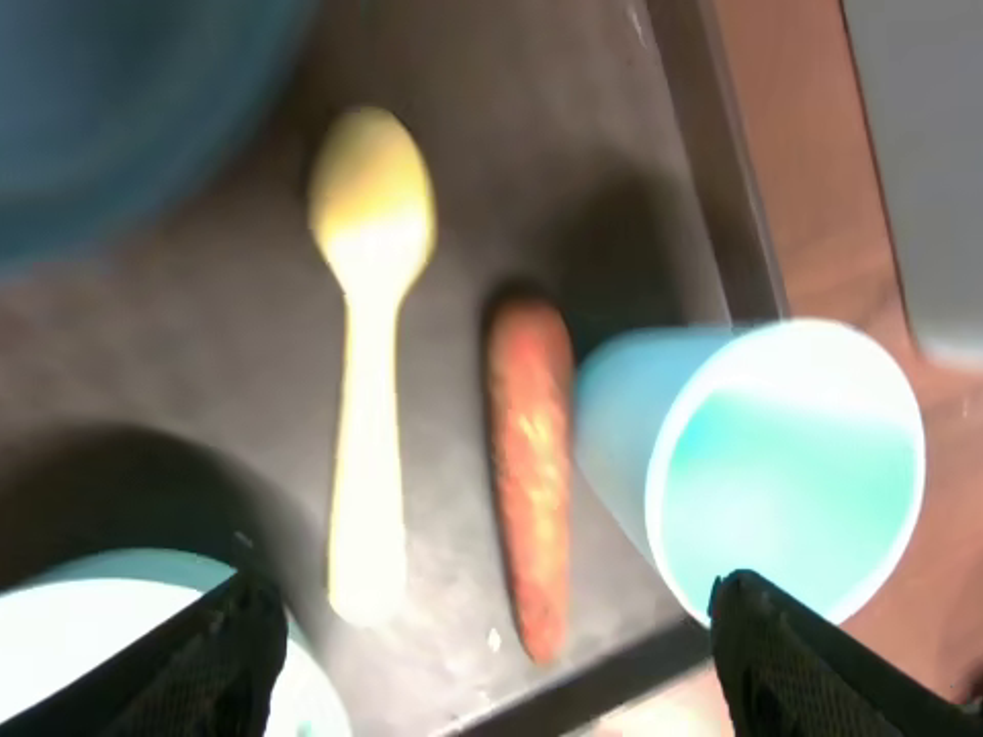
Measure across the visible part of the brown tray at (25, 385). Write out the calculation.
True size ≈ 18.3 cm
Edges: (308, 46), (308, 631)
Apparent size = 631 - 46 = 585 px
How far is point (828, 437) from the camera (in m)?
0.20
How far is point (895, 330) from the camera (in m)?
0.26
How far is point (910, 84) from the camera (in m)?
0.23
